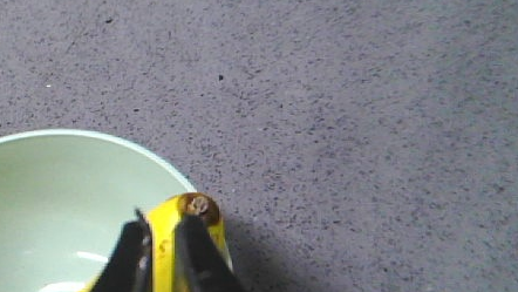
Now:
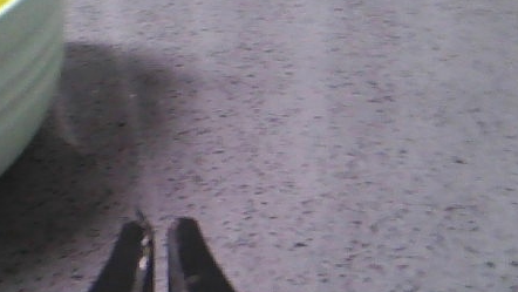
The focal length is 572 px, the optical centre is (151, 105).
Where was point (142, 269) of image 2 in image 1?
on the gripper
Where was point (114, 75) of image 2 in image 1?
[246, 273]
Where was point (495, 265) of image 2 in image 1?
out of view
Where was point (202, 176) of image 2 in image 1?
out of view
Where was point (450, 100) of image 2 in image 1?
out of view
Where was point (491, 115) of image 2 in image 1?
out of view
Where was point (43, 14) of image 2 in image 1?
out of view
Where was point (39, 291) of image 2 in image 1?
out of view
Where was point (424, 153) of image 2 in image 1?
out of view
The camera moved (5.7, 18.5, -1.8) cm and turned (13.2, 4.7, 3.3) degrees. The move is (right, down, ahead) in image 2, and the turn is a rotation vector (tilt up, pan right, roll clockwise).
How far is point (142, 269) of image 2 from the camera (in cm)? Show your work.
Same point in image 1: it moves with the camera, so can't triangulate
Depth ≈ 9.3 cm
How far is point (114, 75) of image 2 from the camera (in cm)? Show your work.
Same point in image 1: (246, 273)
Lens distortion: small
Without the rotation = (246, 273) rotated by (-13.2, -4.7, -3.3) degrees = (220, 421)
Disparity in y = 421 − 75 = 346 px
Pixels from centre = 421 − 105 = 316 px
Depth = (focal length × move down − pixels from centre × move ahead) / disparity = (572 × 18.5 − 316 × (-1.8)) / 346 = (10582 − (-568.8)) / 346 = 11150.8 / 346 = 32.2 cm
